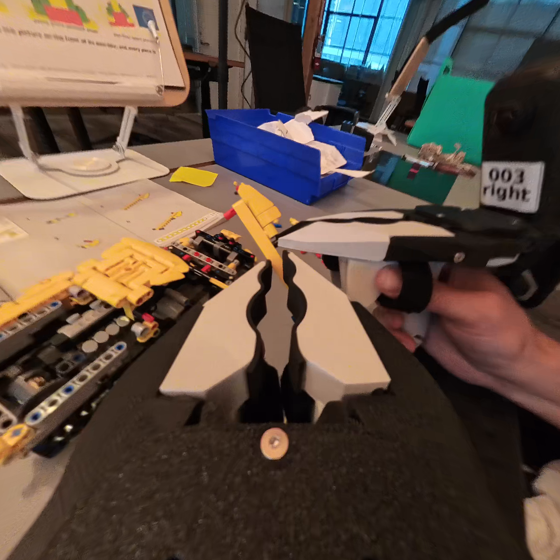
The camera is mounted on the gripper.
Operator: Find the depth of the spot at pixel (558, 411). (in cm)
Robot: 17.0 cm
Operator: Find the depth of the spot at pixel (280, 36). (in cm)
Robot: 117.6 cm
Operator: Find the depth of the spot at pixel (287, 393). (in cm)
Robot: 18.9 cm
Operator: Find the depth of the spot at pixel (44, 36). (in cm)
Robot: 27.5 cm
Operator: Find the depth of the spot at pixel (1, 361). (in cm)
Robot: 15.3 cm
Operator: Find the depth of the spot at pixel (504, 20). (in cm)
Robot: 435.5 cm
